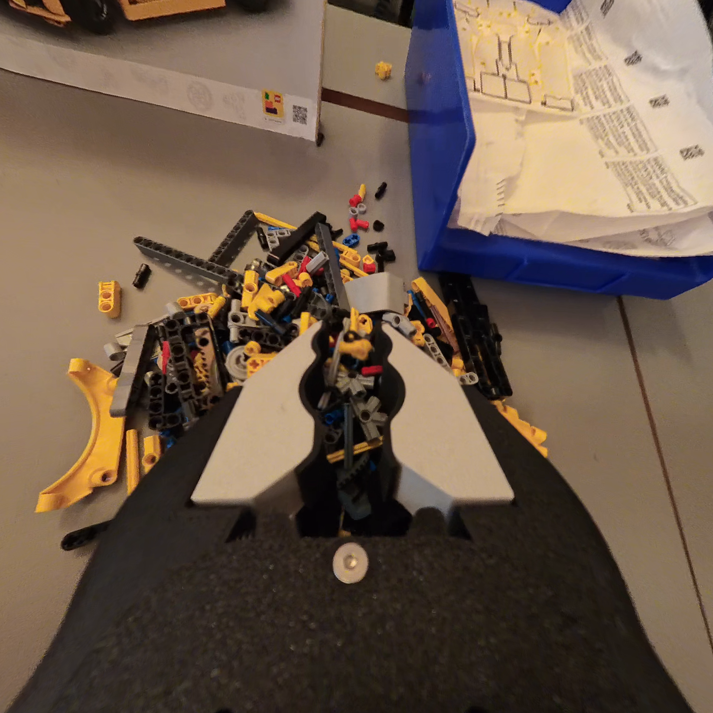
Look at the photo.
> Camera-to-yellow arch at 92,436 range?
155 millimetres
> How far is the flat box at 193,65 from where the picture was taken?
227 millimetres
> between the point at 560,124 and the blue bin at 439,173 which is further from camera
The point at 560,124
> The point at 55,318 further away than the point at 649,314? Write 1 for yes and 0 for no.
0
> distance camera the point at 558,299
252 millimetres
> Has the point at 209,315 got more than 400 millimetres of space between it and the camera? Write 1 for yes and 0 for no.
0
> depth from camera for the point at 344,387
152 millimetres
